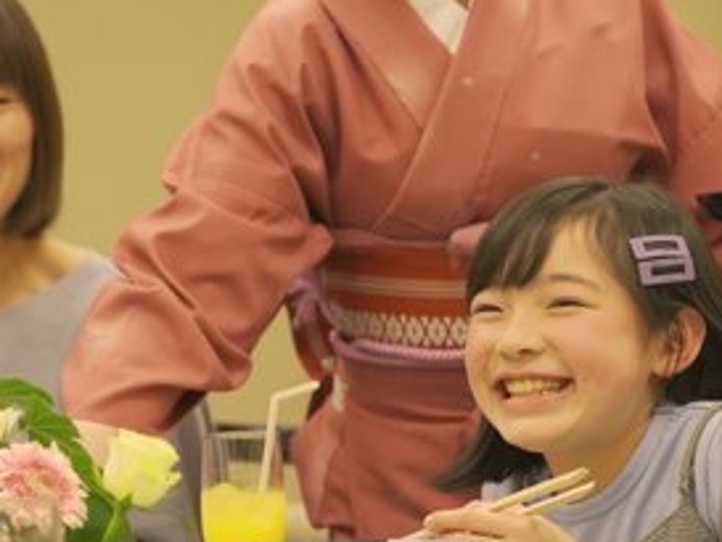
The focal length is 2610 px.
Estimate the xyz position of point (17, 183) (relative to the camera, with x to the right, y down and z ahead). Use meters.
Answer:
(-0.47, -0.12, 3.58)

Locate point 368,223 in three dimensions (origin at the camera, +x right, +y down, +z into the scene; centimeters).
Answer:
(1, -6, 340)

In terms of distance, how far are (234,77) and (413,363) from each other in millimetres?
437

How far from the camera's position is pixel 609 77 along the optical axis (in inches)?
134

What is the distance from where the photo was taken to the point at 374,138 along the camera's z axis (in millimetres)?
3383

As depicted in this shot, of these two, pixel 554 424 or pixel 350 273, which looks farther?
pixel 350 273

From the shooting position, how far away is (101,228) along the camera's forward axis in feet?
18.2

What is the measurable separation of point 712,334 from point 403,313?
577mm

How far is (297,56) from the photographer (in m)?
3.39

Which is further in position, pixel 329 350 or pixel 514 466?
pixel 329 350

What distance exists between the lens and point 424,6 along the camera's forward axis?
3460 mm

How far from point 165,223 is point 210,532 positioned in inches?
29.4

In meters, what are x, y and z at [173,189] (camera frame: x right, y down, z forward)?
(-0.24, -0.11, 3.38)

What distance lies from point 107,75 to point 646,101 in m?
2.36

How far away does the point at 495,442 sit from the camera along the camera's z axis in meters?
2.98

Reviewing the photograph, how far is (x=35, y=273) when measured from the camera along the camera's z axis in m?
3.67

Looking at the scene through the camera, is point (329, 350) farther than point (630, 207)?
Yes

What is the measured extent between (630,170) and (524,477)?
1.98 ft

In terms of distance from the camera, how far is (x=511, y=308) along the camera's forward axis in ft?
9.32

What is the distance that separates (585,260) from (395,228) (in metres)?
0.57

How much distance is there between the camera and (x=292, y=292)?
3511mm
